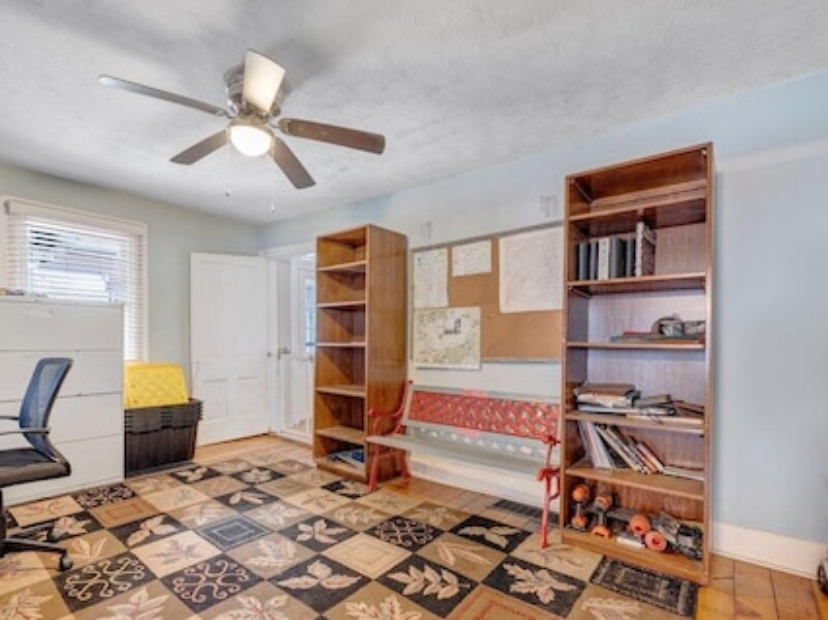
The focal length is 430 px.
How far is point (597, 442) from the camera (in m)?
2.412
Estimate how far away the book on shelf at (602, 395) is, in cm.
229.3
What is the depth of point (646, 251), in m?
2.195
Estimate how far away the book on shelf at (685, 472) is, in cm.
218.1
